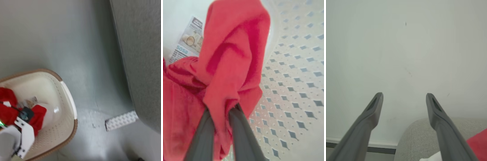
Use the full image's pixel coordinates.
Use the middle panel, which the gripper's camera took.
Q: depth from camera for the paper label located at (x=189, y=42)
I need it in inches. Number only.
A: 5.8
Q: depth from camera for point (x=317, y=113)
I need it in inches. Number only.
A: 4.0
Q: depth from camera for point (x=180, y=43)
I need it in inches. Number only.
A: 5.7
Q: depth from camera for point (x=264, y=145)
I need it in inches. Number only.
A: 4.8
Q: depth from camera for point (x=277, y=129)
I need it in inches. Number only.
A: 4.7
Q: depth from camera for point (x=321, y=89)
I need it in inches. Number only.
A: 4.2
